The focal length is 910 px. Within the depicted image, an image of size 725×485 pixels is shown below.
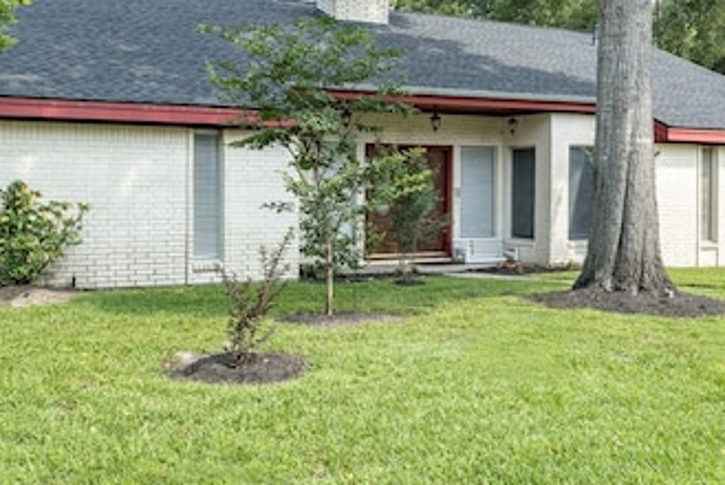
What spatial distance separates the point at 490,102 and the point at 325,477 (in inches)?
410

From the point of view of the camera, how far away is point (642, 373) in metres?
6.61

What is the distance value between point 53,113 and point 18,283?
2.07 m

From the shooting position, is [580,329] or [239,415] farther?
[580,329]

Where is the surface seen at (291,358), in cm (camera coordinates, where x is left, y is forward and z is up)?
(52, 671, -83)

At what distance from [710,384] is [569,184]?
8.87m

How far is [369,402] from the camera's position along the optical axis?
560cm

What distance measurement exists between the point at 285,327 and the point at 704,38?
25.2 m

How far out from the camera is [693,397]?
5.91 metres

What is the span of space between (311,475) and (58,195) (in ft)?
25.9

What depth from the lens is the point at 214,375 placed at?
6.17 m

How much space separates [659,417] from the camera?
5.40 metres

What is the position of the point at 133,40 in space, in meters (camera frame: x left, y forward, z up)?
(3.43, 13.27, 3.01)

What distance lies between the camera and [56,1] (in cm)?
1416

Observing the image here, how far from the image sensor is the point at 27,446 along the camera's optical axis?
467cm

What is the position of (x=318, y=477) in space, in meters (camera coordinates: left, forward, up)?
(0.21, 4.34, -1.08)

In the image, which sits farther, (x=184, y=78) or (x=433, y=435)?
(x=184, y=78)

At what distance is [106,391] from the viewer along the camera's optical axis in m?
5.77

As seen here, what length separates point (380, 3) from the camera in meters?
17.0

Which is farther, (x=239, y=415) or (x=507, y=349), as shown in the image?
(x=507, y=349)

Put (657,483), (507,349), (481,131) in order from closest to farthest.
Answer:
1. (657,483)
2. (507,349)
3. (481,131)

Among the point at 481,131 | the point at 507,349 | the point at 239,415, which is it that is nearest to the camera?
the point at 239,415

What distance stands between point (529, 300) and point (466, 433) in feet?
18.0
